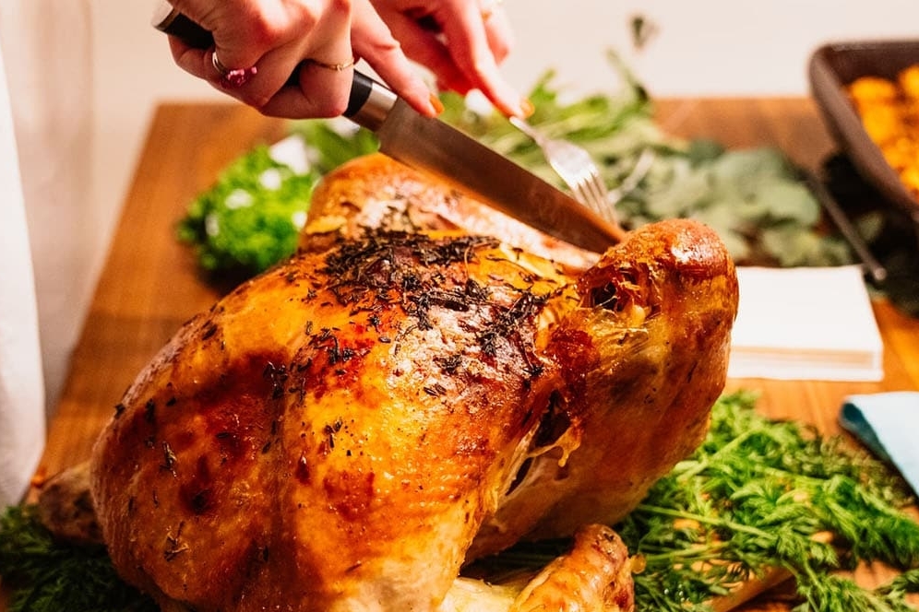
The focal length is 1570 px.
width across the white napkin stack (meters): 0.105
